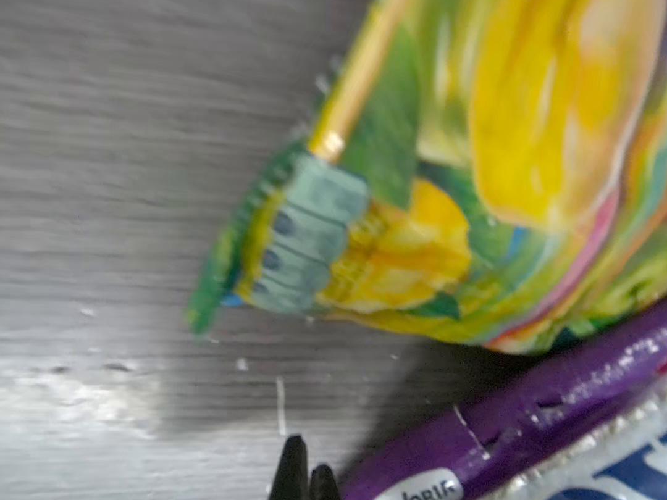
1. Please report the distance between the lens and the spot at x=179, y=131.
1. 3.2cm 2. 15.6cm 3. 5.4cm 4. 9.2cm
4.
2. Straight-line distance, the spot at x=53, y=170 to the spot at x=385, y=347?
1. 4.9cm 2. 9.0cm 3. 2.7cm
2.
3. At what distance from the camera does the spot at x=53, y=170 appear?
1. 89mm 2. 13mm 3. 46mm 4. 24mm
1.
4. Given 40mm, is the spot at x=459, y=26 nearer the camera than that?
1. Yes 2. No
2.
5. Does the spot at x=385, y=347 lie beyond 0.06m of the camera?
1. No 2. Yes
2.
